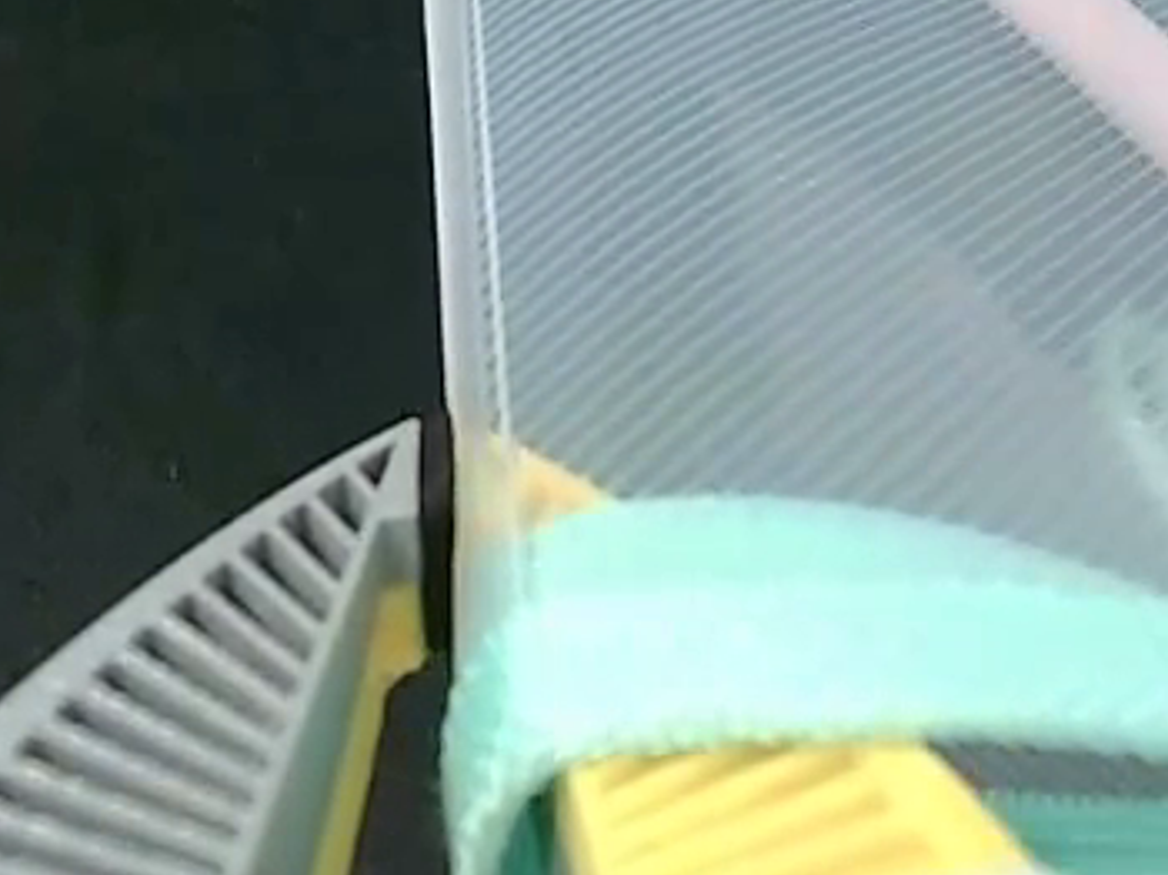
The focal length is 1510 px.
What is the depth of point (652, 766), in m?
0.091
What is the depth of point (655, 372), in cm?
16.4
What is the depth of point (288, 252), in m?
0.265
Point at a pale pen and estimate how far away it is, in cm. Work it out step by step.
Pixel: (1086, 51)
Endpoints: (1064, 78), (1131, 3)
Apparent span = sqrt((1131 - 1064)^2 + (78 - 3)^2) = 101 px
True span: about 1.4 cm
Distance from the camera = focal length * true span / apparent span = 1510 * 1.4 / 101 = 20.9 cm
